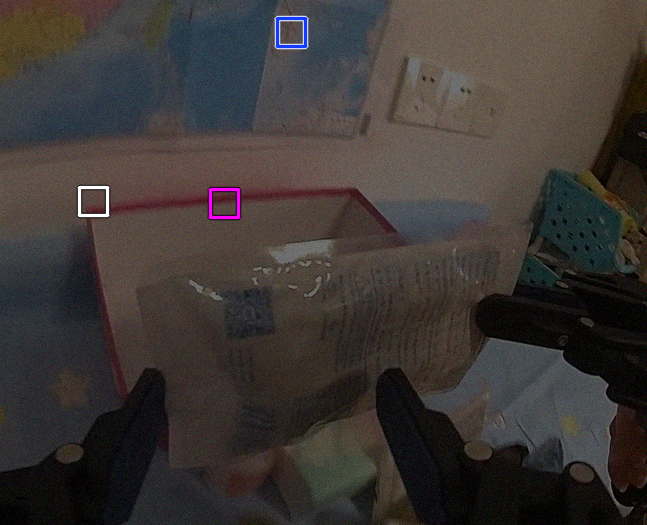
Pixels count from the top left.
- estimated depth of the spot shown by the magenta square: 35 centimetres
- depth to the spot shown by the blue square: 32 centimetres
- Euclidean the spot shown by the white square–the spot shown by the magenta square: 13 centimetres
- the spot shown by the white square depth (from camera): 32 centimetres
